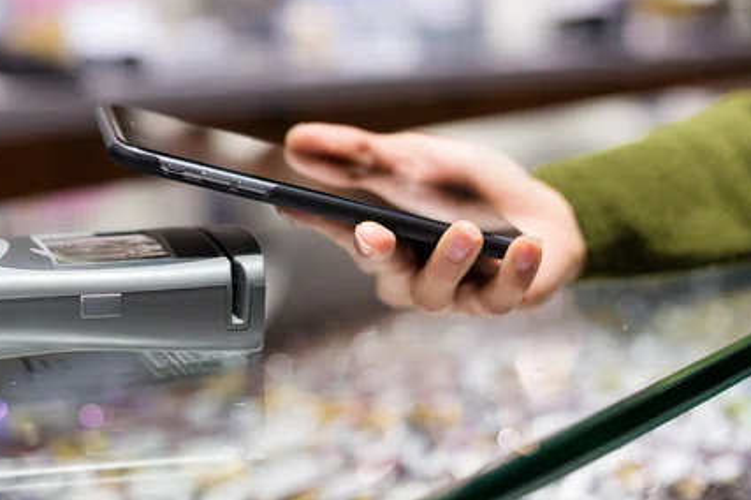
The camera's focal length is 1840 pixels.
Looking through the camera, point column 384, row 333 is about 71.9 cm away.
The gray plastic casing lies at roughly 64.2 cm from the camera.
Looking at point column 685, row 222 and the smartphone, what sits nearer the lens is the smartphone.
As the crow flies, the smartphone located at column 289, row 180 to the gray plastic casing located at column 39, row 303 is 10.0 cm.
